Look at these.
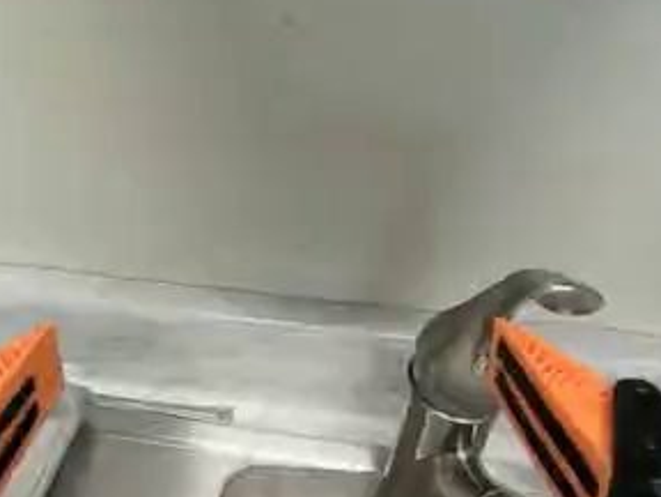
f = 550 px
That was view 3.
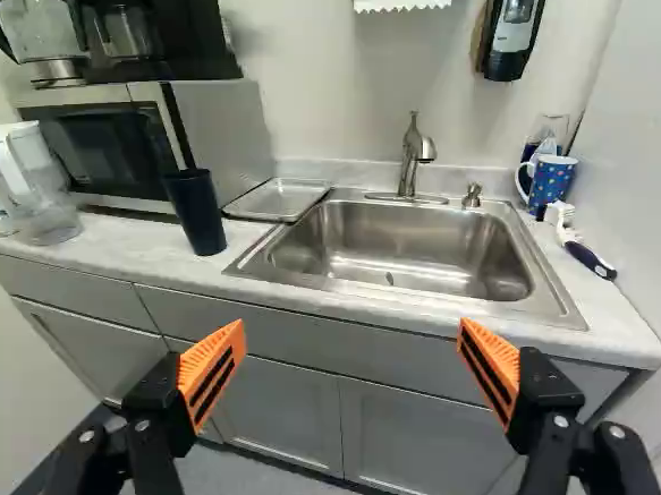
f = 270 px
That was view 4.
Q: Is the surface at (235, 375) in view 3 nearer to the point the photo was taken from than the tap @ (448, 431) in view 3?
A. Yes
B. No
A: B.
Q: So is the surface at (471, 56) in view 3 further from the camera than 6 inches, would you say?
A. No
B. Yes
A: B.
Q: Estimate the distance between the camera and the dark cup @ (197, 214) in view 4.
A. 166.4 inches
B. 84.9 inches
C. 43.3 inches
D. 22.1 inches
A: D.
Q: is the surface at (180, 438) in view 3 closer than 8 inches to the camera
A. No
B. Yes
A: A.
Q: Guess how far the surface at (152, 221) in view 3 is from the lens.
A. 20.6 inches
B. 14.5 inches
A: B.
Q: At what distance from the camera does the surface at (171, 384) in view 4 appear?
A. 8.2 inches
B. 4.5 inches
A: B.
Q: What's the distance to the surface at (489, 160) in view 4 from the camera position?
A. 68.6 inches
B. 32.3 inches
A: B.
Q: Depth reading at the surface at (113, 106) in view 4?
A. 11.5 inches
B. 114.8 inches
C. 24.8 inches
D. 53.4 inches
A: C.
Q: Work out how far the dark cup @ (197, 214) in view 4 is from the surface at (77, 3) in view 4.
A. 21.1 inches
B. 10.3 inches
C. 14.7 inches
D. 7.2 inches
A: A.
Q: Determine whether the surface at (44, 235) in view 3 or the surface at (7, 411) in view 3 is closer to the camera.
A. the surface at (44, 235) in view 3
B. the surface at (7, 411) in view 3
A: B.
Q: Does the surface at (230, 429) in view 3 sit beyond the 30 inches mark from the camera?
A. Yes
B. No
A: B.
